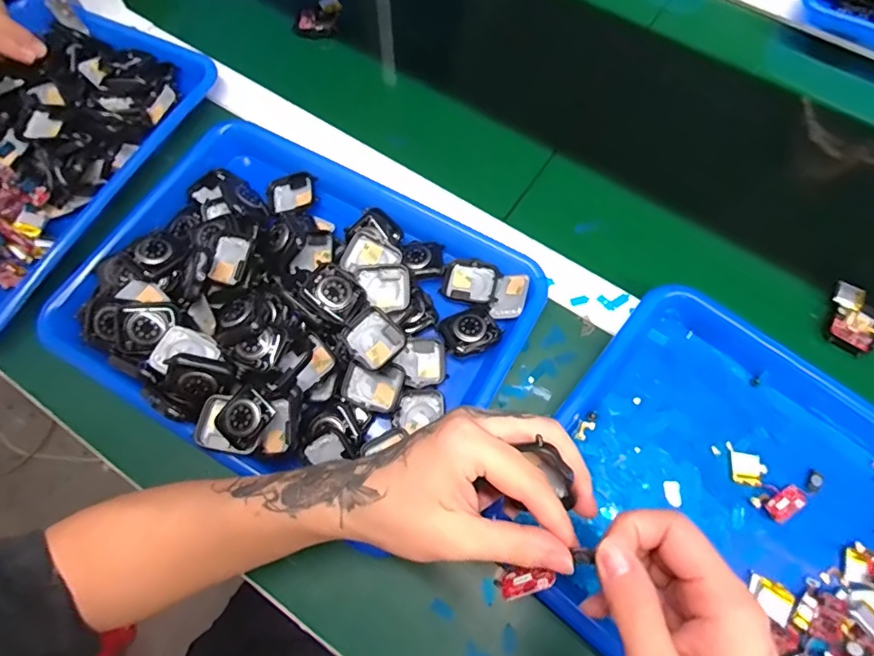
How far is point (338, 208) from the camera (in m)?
0.367
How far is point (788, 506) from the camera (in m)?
0.355
